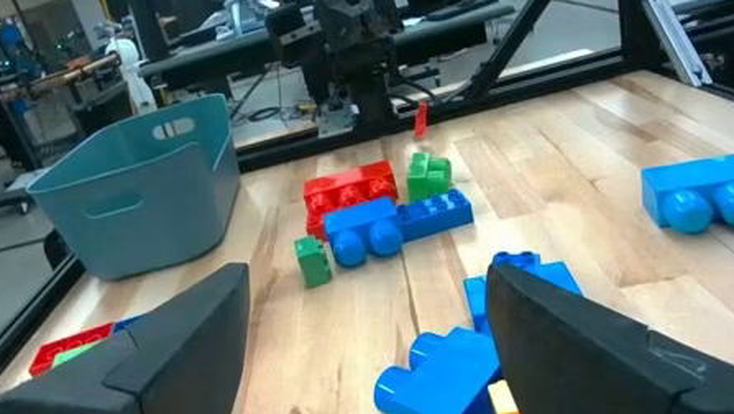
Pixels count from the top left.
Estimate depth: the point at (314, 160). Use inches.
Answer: That's 28.8 in.
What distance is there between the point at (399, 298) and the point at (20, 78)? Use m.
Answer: I get 4.600 m.
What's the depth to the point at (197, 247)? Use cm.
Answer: That's 54.1 cm.
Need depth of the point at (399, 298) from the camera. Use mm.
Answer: Its depth is about 406 mm.
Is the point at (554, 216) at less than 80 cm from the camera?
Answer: Yep.
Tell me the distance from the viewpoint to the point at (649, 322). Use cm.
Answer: Looks like 32.7 cm.
